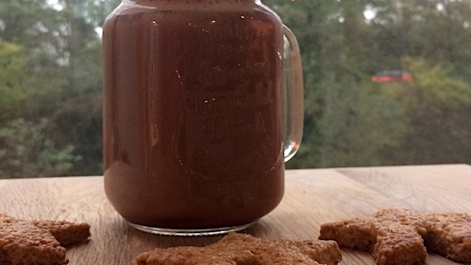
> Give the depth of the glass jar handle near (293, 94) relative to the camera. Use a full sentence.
From where the picture was taken, the glass jar handle near (293, 94) is about 49 centimeters away.
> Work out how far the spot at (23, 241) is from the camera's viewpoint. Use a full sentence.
The range from the camera to the spot at (23, 241) is 39 centimeters.
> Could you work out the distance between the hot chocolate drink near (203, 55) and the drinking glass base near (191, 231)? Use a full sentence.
Measured in 3D, the distance from the hot chocolate drink near (203, 55) to the drinking glass base near (191, 231) is 8 centimeters.
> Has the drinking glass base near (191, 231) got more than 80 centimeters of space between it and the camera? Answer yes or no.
no
